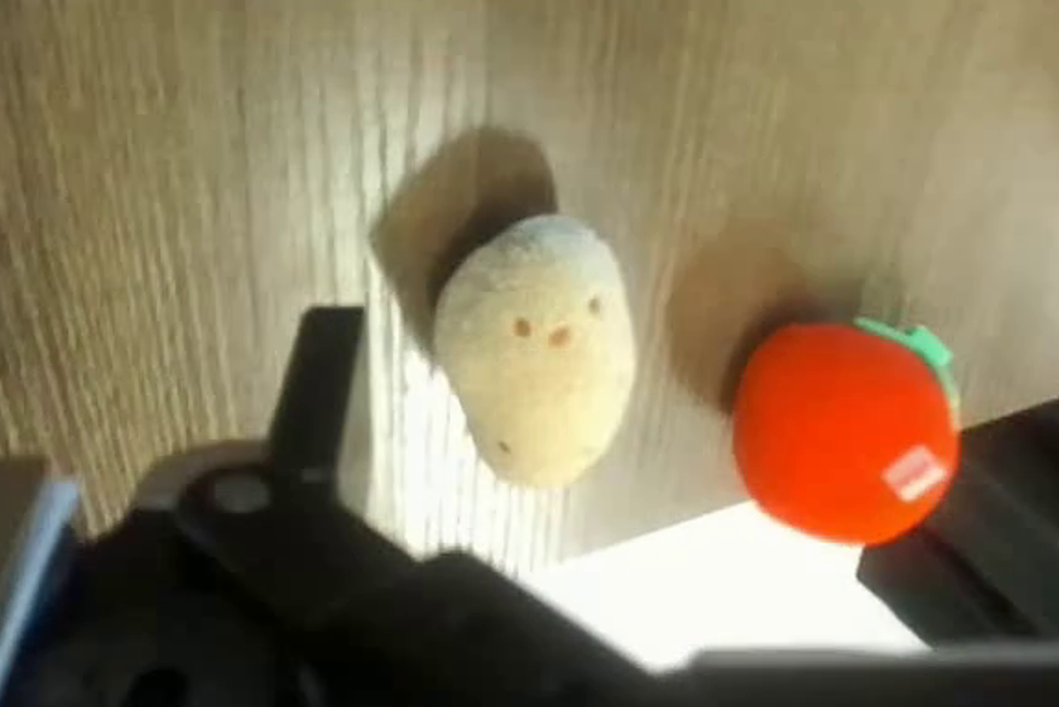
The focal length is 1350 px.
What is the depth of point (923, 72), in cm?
30.7
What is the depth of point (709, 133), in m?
0.29
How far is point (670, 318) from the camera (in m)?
0.32
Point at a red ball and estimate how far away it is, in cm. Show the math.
Location: (844, 412)
Opposite edges: (736, 398), (955, 471)
Span in the image = sqrt((955 - 736)^2 + (471 - 398)^2) = 231 px
Actual span: about 5.3 cm
Distance = focal length * actual span / span in the image = 1350 * 5.3 / 231 = 31.0 cm
